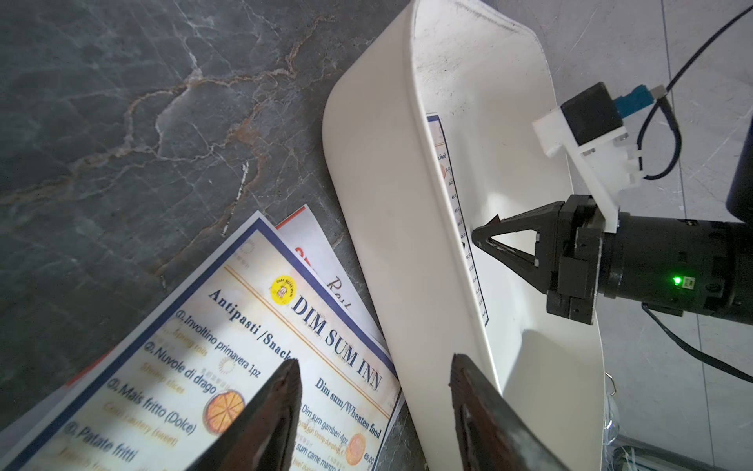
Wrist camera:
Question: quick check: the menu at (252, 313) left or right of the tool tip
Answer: Left.

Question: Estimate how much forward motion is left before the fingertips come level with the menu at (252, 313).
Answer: 2.6 centimetres.

